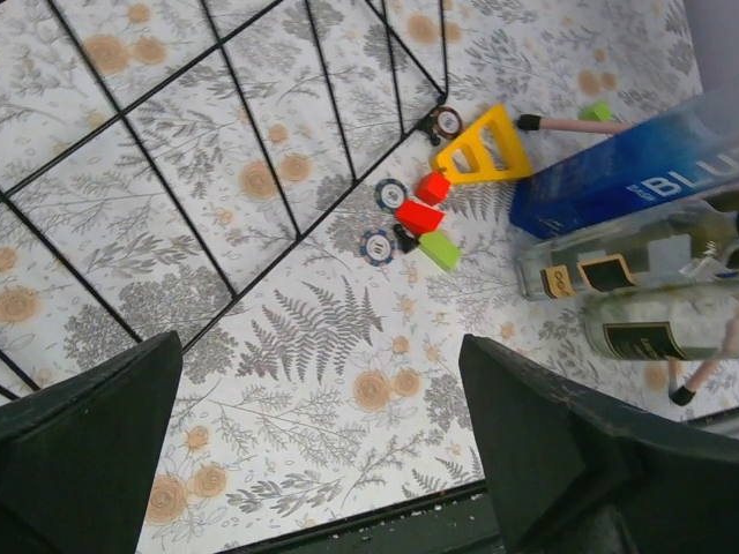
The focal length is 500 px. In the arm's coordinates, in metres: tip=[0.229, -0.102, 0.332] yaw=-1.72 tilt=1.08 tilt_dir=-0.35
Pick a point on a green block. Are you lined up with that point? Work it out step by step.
Green block: pixel (437, 245)
Spot straight below the gripper: (200, 360)
Offset right in the picture ≈ 0.244 m
Offset up in the picture ≈ 0.126 m
Picture right, in the arm's axes = (cos(yaw), sin(yaw)) = (cos(-1.72), sin(-1.72)) = (-0.149, -0.989)
Picture up, in the arm's axes = (-sin(yaw), cos(yaw)) = (0.989, -0.149)
Move = offset right × picture right + offset up × picture up = 0.244 × (-0.149, -0.989) + 0.126 × (0.989, -0.149) = (0.088, -0.260) m
Goal = tip + move = (0.229, -0.102) + (0.088, -0.260) = (0.317, -0.362) m
Distance to move = √(0.088² + (-0.260)²) = 0.274 m
Lined up (within 0.02 m)? 0.274 ≥ 0.02, so no
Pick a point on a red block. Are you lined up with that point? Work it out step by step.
Red block: pixel (419, 218)
Spot straight below the gripper: (200, 360)
Offset right in the picture ≈ 0.217 m
Offset up in the picture ≈ 0.150 m
Picture right, in the arm's axes = (cos(yaw), sin(yaw)) = (cos(-1.72), sin(-1.72)) = (-0.149, -0.989)
Picture up, in the arm's axes = (-sin(yaw), cos(yaw)) = (0.989, -0.149)
Move = offset right × picture right + offset up × picture up = 0.217 × (-0.149, -0.989) + 0.150 × (0.989, -0.149) = (0.116, -0.237) m
Goal = tip + move = (0.229, -0.102) + (0.116, -0.237) = (0.345, -0.339) m
Distance to move = √(0.116² + (-0.237)²) = 0.264 m
Lined up (within 0.02 m)? 0.264 ≥ 0.02, so no
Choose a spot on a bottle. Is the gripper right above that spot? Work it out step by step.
Bottle: pixel (736, 135)
Spot straight below the gripper: (200, 360)
Offset right in the picture ≈ 0.358 m
Offset up in the picture ≈ 0.166 m
Picture right, in the arm's axes = (cos(yaw), sin(yaw)) = (cos(-1.72), sin(-1.72)) = (-0.149, -0.989)
Picture up, in the arm's axes = (-sin(yaw), cos(yaw)) = (0.989, -0.149)
Move = offset right × picture right + offset up × picture up = 0.358 × (-0.149, -0.989) + 0.166 × (0.989, -0.149) = (0.111, -0.379) m
Goal = tip + move = (0.229, -0.102) + (0.111, -0.379) = (0.340, -0.481) m
Distance to move = √(0.111² + (-0.379)²) = 0.395 m
Lined up (within 0.02 m)? 0.395 ≥ 0.02, so no
